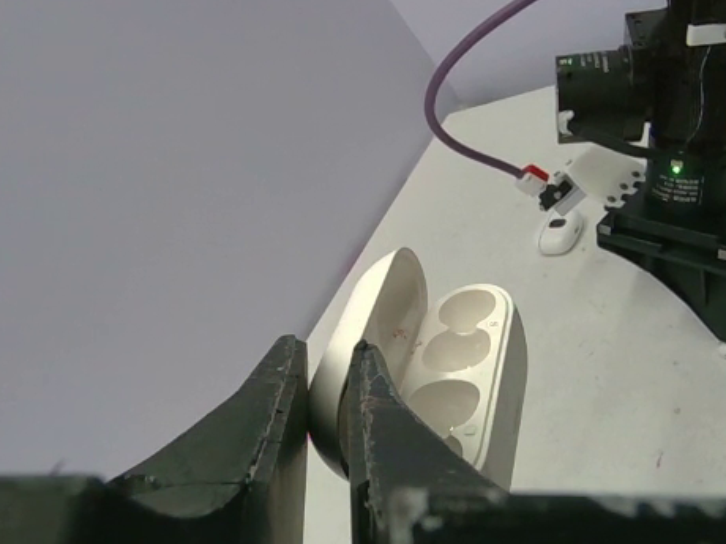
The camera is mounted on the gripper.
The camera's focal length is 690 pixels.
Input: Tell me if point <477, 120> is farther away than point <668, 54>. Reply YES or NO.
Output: YES
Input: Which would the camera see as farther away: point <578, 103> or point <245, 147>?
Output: I'd go with point <245, 147>.
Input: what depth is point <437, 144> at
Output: Close to 1051 millimetres.
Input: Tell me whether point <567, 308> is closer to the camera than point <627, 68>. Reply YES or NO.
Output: NO
